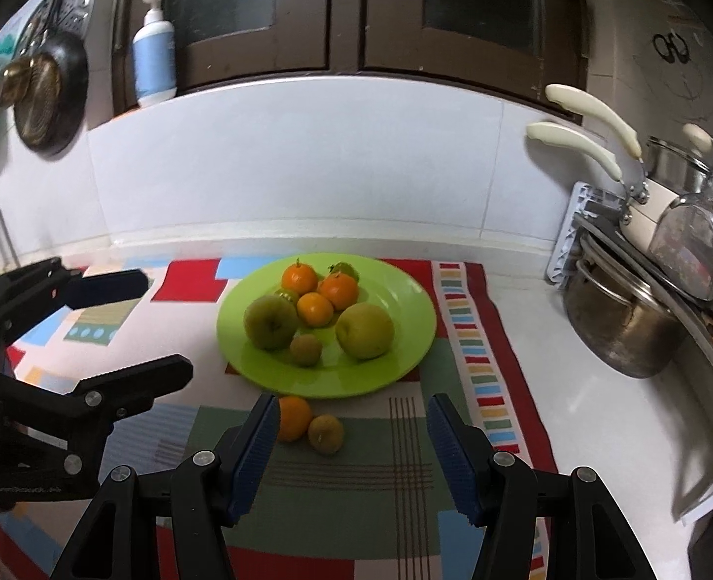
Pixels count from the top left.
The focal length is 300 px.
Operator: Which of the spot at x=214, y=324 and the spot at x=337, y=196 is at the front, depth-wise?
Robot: Closer: the spot at x=214, y=324
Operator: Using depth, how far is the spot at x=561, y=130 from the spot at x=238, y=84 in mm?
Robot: I'd say 384 mm.
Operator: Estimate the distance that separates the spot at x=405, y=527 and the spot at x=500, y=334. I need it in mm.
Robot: Around 229 mm.
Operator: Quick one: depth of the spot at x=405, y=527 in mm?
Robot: Its depth is about 150 mm.
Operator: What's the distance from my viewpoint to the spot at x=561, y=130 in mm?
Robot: That's 259 mm.
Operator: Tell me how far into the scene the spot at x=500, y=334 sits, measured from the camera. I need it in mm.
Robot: About 308 mm from the camera.
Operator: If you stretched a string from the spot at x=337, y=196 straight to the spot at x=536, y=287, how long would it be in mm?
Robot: Straight line: 315 mm.
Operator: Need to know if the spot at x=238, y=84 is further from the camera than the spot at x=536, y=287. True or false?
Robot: false
